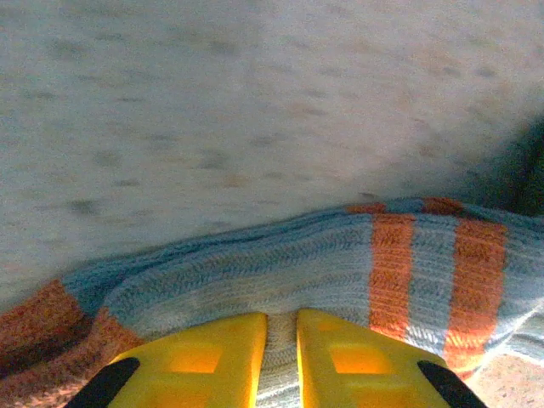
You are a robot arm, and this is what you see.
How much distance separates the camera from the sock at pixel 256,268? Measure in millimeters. Approx. 79 millimeters
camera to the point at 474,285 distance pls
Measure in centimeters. Approx. 8.6 centimeters
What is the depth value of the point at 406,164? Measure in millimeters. Approx. 81 millimeters
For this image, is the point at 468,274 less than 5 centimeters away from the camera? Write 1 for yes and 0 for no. 0
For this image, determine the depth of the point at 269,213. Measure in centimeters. Approx. 7.7 centimeters
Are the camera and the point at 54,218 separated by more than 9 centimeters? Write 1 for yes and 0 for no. 0
